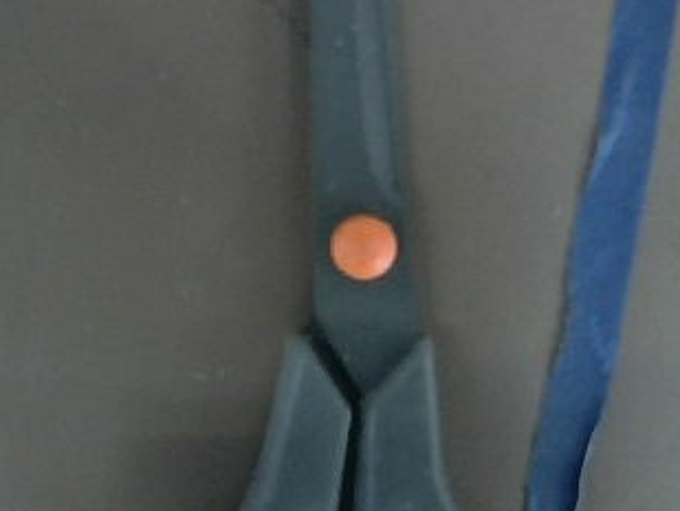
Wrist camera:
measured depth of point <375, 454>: 159 millimeters
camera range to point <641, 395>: 175 millimeters
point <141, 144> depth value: 153 millimeters
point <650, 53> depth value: 164 millimeters
